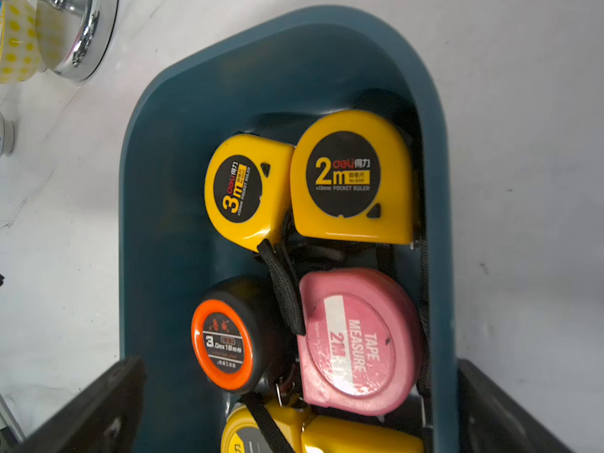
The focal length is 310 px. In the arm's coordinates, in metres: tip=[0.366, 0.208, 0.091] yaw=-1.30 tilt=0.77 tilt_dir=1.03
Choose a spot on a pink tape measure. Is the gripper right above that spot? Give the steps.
Pink tape measure: pixel (361, 343)
Where the gripper would land: (351, 334)
Error right in the picture ≈ 0.005 m
Error up in the picture ≈ -0.002 m
Picture right, in the arm's axes = (cos(yaw), sin(yaw)) = (cos(-1.30), sin(-1.30)) = (0.267, -0.964)
Picture up, in the arm's axes = (-sin(yaw), cos(yaw)) = (0.964, 0.267)
Move = error right * picture right + error up * picture up = 0.005 * (0.267, -0.964) + (-0.002) * (0.964, 0.267) = (-0.001, -0.005) m
Target = tip + move = (0.366, 0.208) + (-0.001, -0.005) = (0.365, 0.203) m
Length of the move = sqrt((-0.001)^2 + (-0.005)^2) = 0.005 m
Lined up (within 0.02 m)? 0.005 < 0.02, so yes
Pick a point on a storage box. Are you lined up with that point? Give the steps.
Storage box: pixel (159, 208)
Where the gripper would land: (351, 334)
Error right in the picture ≈ -0.112 m
Error up in the picture ≈ 0.050 m
Picture right, in the arm's axes = (cos(yaw), sin(yaw)) = (cos(-1.30), sin(-1.30)) = (0.267, -0.964)
Picture up, in the arm's axes = (-sin(yaw), cos(yaw)) = (0.964, 0.267)
Move = error right * picture right + error up * picture up = -0.112 * (0.267, -0.964) + 0.050 * (0.964, 0.267) = (0.018, 0.121) m
Target = tip + move = (0.366, 0.208) + (0.018, 0.121) = (0.384, 0.329) m
Length of the move = sqrt(0.018^2 + 0.121^2) = 0.122 m
Lined up (within 0.02 m)? 0.122 >= 0.02, so no
